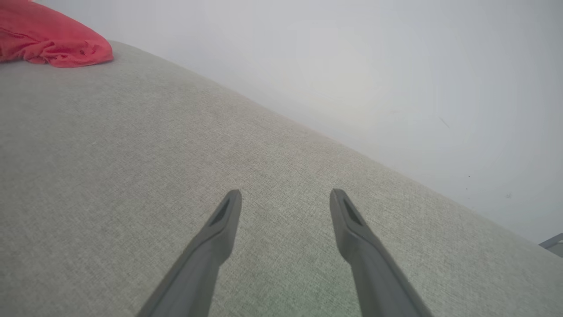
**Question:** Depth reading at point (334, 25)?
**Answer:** 33 cm

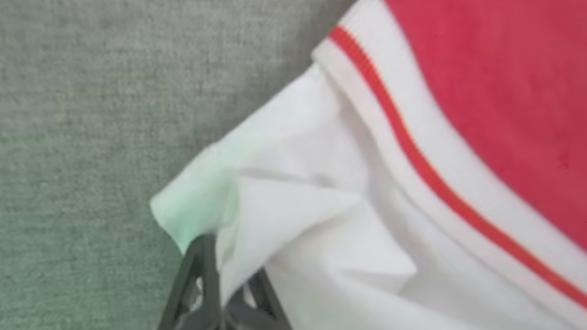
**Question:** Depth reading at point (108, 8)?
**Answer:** 10 cm

